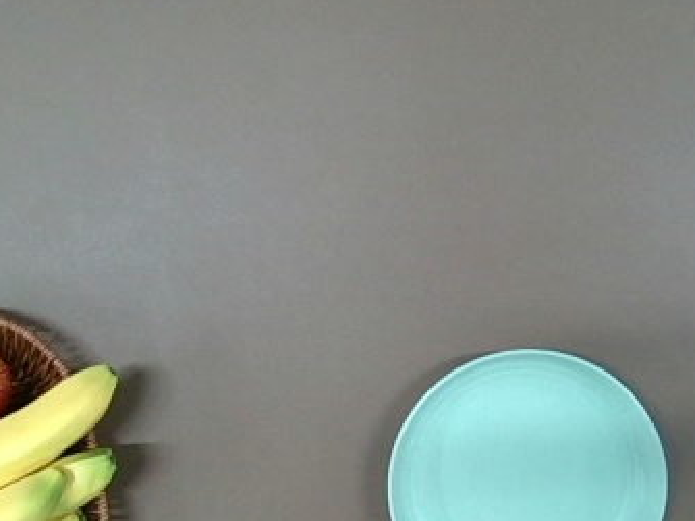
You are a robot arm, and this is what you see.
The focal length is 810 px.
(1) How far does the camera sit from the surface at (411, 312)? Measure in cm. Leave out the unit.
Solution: 58.7
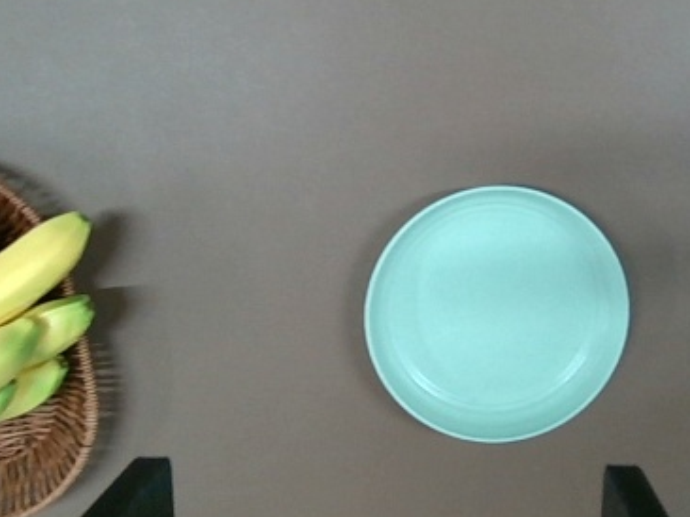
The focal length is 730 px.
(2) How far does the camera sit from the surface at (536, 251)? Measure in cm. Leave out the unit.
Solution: 54.8
